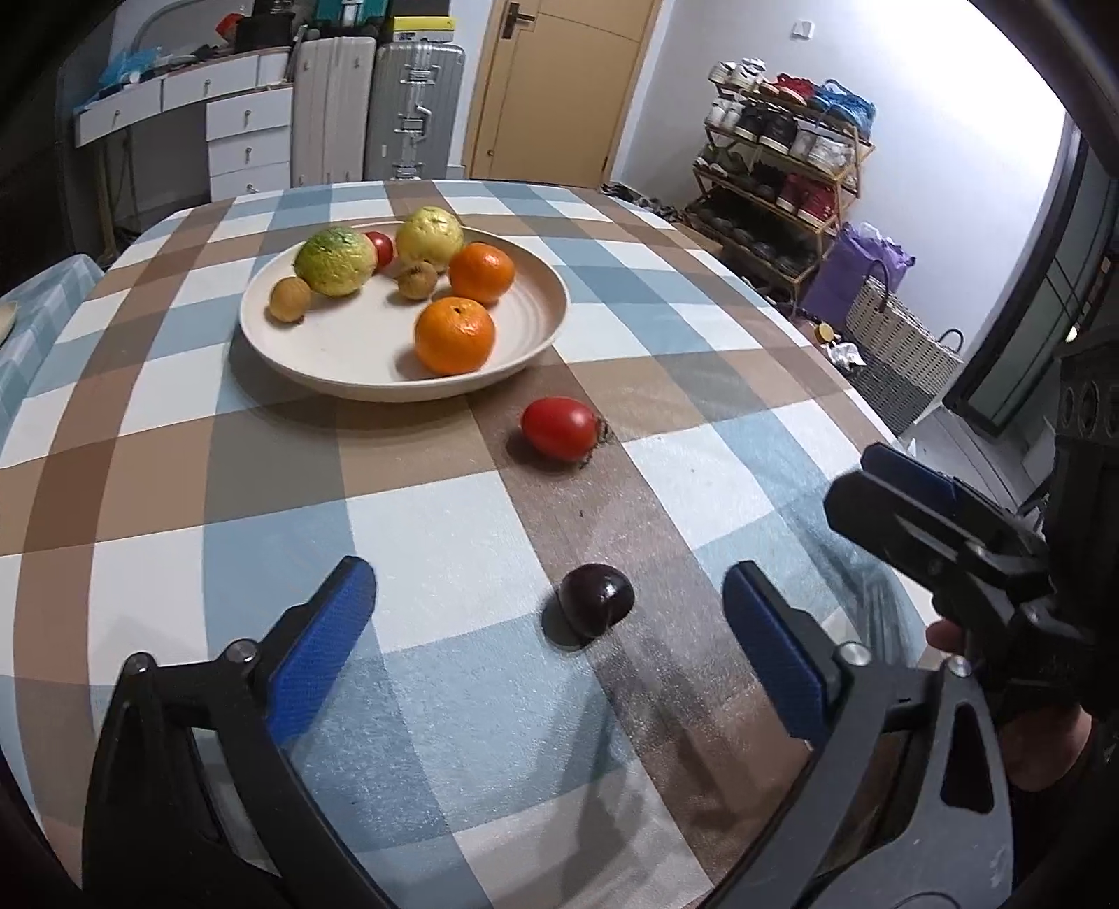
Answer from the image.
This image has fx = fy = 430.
Does the red tomato at 561,427 exceed the width that fits between gripper fingers opened to 50mm? no
What camera-frame translation would place the small dark purple round fruit at 596,594 exactly where the red tomato at 561,427 is (left/right, up/down, forward/back)? [mm] No need to be exact. Count right and up and forward as positive. -10, 56, 47
